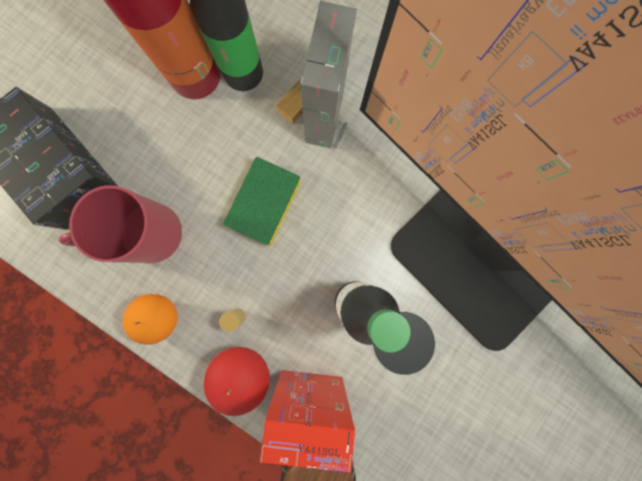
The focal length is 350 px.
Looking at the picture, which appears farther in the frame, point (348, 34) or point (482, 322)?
point (482, 322)

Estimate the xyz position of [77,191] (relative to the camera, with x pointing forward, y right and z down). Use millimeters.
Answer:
(445, -310, -62)

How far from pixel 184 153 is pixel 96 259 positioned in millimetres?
195

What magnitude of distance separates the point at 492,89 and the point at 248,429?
48.6cm

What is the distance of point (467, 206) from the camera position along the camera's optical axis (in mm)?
395

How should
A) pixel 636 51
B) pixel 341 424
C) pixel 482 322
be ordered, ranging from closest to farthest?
1. pixel 636 51
2. pixel 341 424
3. pixel 482 322

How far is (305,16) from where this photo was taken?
1.730 ft

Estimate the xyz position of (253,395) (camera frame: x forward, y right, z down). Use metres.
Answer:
(0.416, -0.081, 0.185)

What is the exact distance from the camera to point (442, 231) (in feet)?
1.621

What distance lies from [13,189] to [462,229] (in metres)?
0.591

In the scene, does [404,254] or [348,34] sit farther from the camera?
[404,254]

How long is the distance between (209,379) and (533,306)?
44.3cm

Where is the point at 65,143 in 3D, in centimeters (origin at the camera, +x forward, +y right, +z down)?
(44.6, -32.6, -12.4)

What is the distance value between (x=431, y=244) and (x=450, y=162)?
16.5cm

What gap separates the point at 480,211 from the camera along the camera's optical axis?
14.98 inches

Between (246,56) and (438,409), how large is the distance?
53.6 cm

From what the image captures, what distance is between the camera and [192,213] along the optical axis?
50.1cm

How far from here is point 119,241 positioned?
1.595ft

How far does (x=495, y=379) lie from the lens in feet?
1.604

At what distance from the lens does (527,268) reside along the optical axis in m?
0.396

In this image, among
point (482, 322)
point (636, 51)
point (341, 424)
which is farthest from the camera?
point (482, 322)

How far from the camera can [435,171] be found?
0.391 m

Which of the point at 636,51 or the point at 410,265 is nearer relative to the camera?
the point at 636,51
